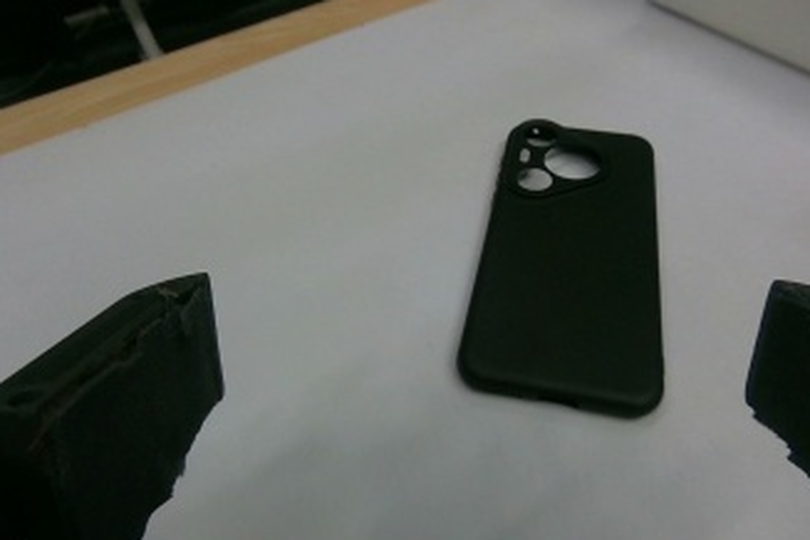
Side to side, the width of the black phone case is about 7.4 cm.
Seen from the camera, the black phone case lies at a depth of 21.0 cm.
